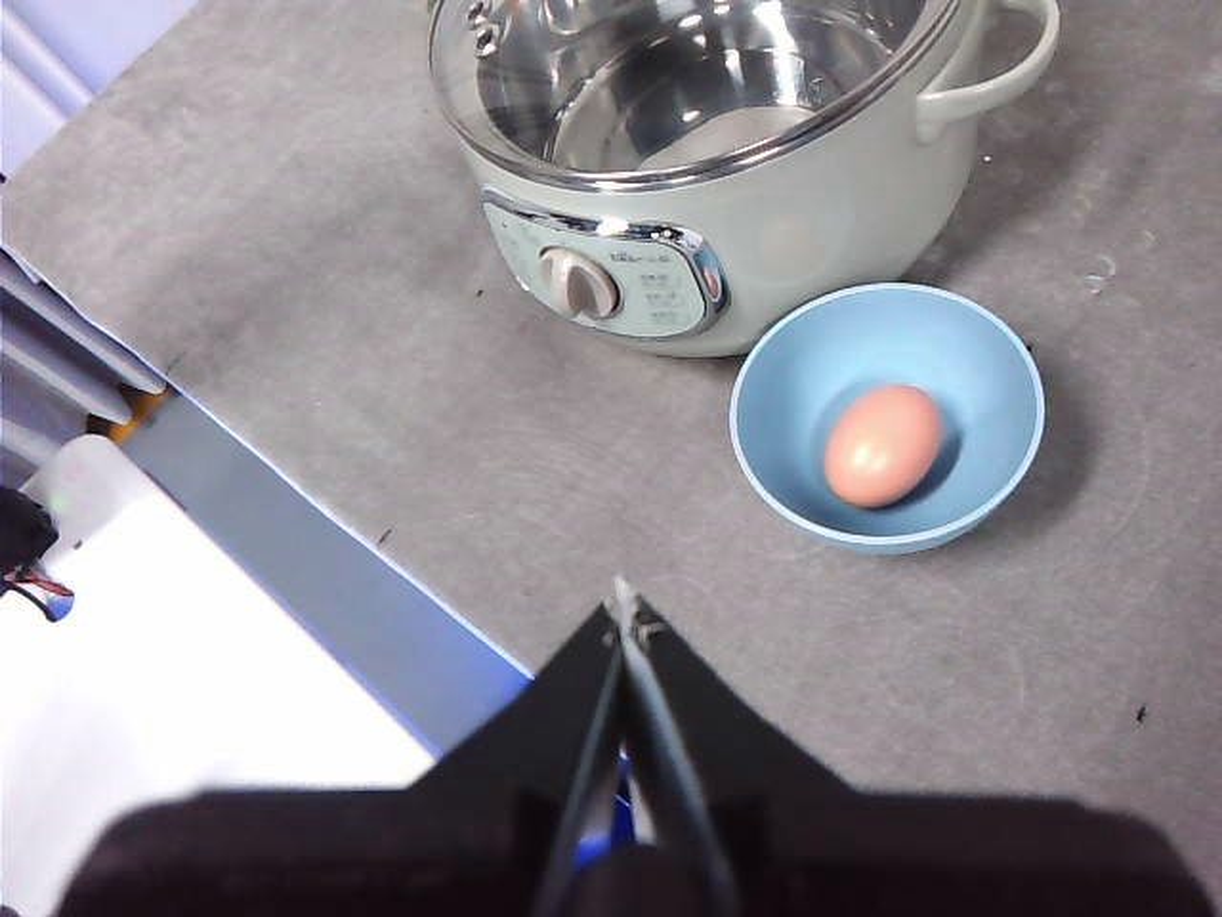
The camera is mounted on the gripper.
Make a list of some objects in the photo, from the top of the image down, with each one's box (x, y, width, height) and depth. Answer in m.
1. white electric cooking pot: [430, 0, 630, 355], 0.331 m
2. blue bowl: [729, 283, 315, 271], 0.393 m
3. brown egg: [823, 384, 118, 124], 0.356 m

